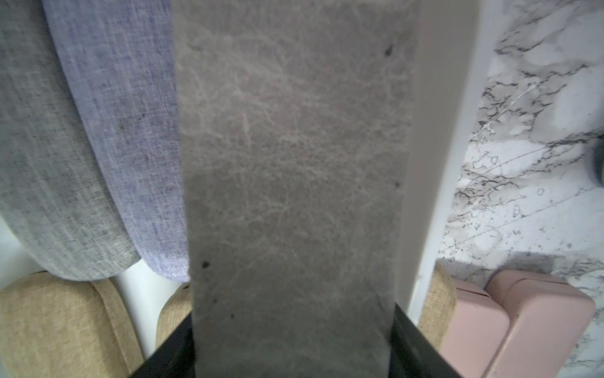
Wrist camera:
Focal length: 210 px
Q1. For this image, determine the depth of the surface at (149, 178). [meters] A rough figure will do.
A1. 0.10 meters.

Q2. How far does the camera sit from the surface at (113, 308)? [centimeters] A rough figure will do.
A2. 14 centimeters.

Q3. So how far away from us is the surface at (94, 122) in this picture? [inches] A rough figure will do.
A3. 4 inches.

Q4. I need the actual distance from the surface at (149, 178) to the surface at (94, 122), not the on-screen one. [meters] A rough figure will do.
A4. 0.03 meters.

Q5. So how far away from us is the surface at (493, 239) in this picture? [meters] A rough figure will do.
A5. 0.18 meters.

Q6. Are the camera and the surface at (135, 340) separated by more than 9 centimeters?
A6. Yes.

